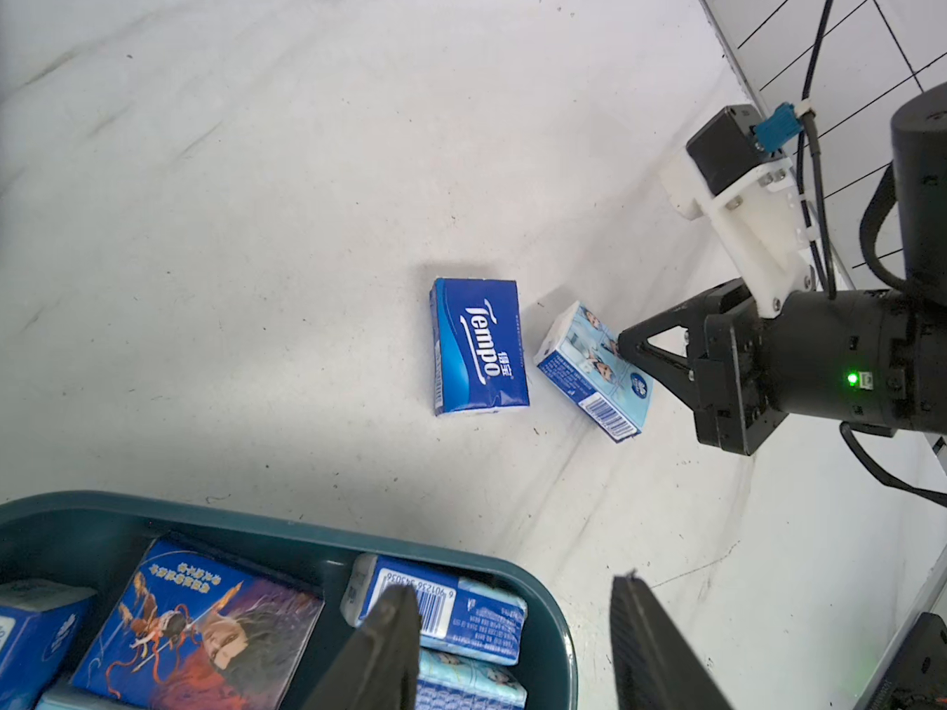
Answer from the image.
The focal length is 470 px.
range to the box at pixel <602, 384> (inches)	11.2
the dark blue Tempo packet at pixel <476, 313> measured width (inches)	2.0
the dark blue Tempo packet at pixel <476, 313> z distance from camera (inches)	10.5
